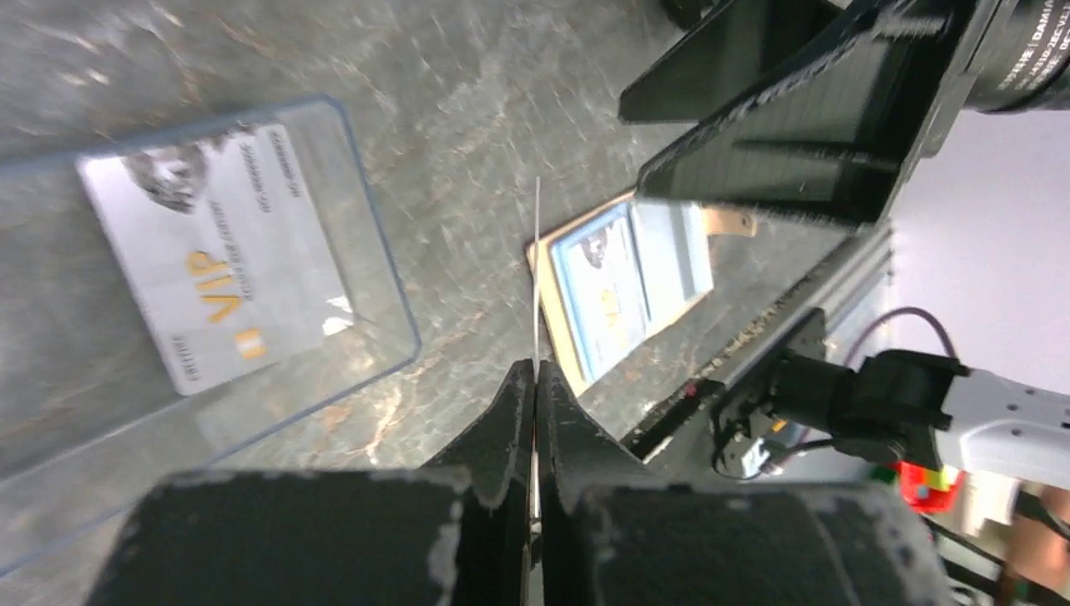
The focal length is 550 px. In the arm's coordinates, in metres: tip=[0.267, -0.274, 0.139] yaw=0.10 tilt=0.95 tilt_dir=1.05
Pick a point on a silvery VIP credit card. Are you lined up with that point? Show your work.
Silvery VIP credit card: at (202, 202)
Where the gripper would land if it went straight down: (358, 311)
Gap right in the picture ≈ -0.057 m
Gap up in the picture ≈ 0.048 m
Picture right, in the arm's axes = (cos(yaw), sin(yaw)) = (cos(0.10), sin(0.10)) = (0.995, 0.100)
Picture up, in the arm's axes = (-sin(yaw), cos(yaw)) = (-0.100, 0.995)
Move = gap right × picture right + gap up × picture up = -0.057 × (0.995, 0.100) + 0.048 × (-0.100, 0.995) = (-0.062, 0.042) m
New position = tip + move = (0.267, -0.274) + (-0.062, 0.042) = (0.205, -0.232) m
Length of the move = √((-0.062)² + 0.042²) = 0.075 m
Lined up (within 0.02 m)? 0.075 ≥ 0.02, so no
